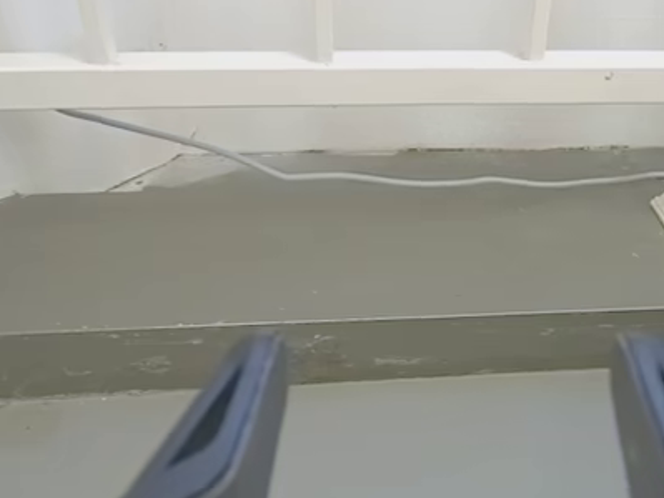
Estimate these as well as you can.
Looking through the camera, the surface at (233, 119) is about 100.2 centimetres away.
Of the surface at (30, 9) and the surface at (323, 40), the one with the larger depth is the surface at (30, 9).
Judging by eye, the surface at (564, 413) is 72.0 centimetres from the camera.
The camera is separated from the surface at (75, 19) by 88.8 centimetres.
From the lens, the surface at (72, 443) is about 71.4 centimetres away.
Seen from the camera, the surface at (663, 423) lies at a depth of 8.6 centimetres.
